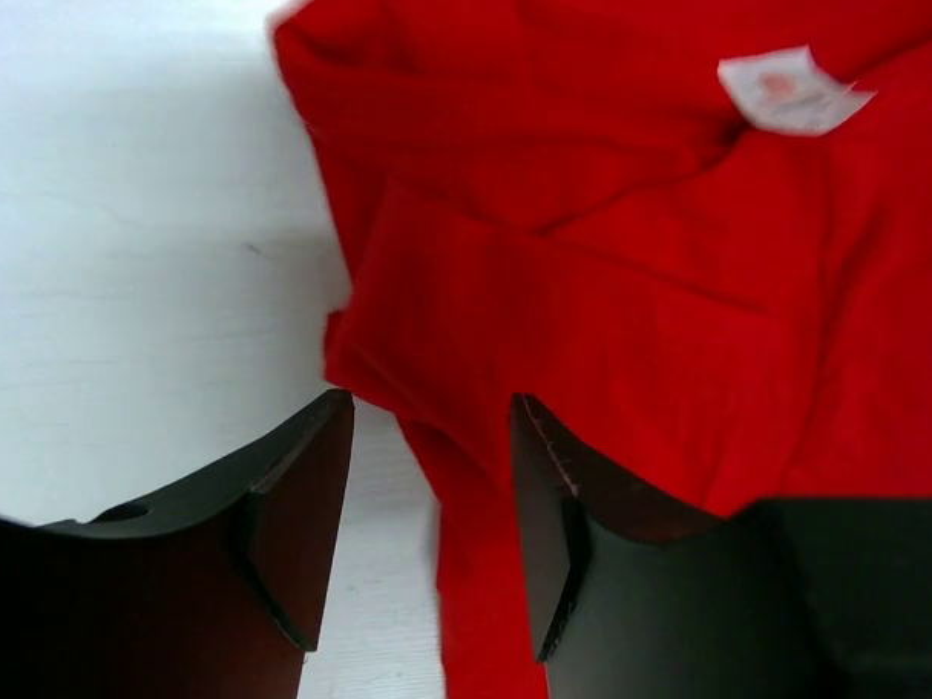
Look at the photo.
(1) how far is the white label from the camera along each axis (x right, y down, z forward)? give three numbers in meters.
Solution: (0.090, -0.067, 0.162)
